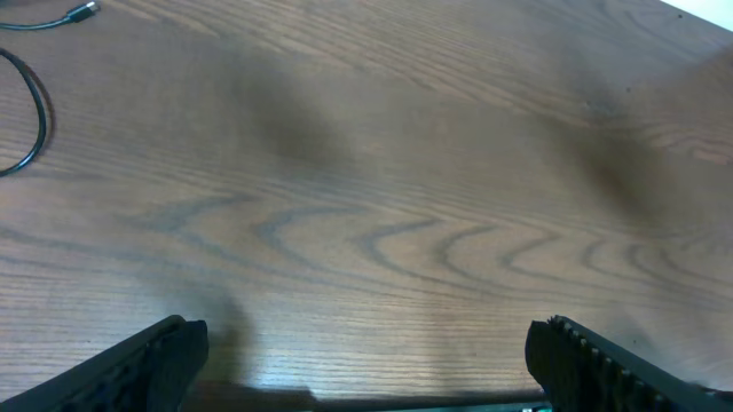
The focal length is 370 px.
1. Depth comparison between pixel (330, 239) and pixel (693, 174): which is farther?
pixel (693, 174)
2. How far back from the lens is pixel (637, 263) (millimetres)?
562
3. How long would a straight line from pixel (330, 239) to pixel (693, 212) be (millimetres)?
647
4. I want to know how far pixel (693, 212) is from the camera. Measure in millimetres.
638
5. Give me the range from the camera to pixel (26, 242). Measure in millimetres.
317
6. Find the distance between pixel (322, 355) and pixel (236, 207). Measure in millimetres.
175
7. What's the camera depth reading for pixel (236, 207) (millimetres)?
382
